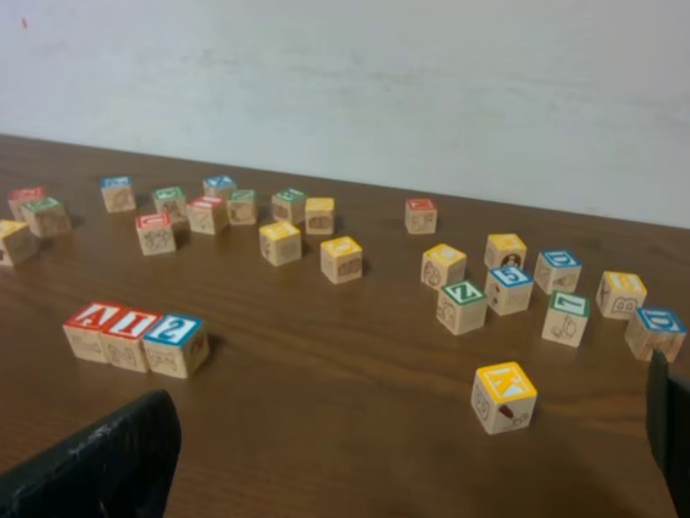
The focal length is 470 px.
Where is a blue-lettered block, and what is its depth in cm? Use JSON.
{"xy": [176, 346], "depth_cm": 30.8}
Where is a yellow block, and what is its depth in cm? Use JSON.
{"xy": [509, 386], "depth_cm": 29.6}
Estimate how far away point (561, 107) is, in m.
0.548
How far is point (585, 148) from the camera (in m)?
0.565
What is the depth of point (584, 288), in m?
0.455
